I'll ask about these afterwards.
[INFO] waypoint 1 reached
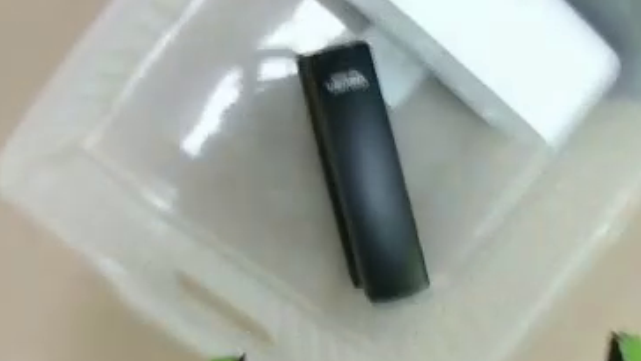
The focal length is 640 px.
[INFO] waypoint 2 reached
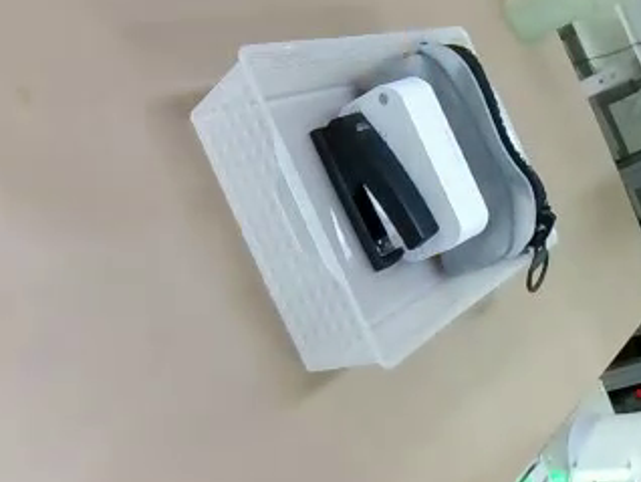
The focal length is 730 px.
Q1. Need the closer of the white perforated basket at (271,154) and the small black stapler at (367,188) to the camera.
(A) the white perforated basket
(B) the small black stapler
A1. A

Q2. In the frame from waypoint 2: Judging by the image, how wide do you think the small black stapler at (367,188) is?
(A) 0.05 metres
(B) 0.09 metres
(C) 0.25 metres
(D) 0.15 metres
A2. A

